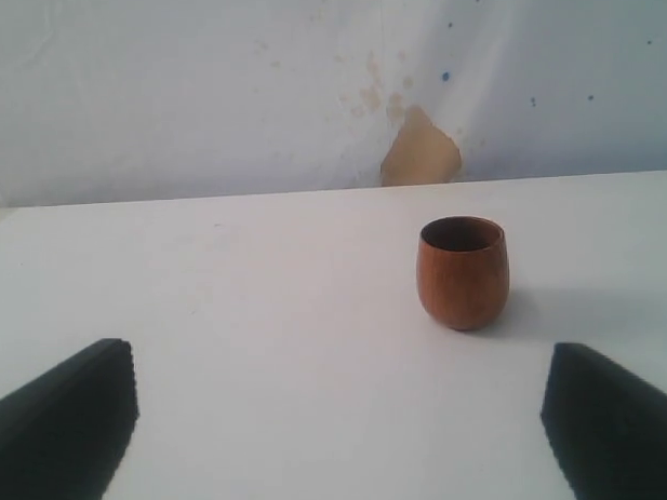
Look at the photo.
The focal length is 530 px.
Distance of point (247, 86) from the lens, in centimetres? 71 centimetres.
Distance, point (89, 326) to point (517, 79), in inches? 23 inches.
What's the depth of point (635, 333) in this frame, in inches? 16 inches.
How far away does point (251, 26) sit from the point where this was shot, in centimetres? 67 centimetres.
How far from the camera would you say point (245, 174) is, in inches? 31 inches.
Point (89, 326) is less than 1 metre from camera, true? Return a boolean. True
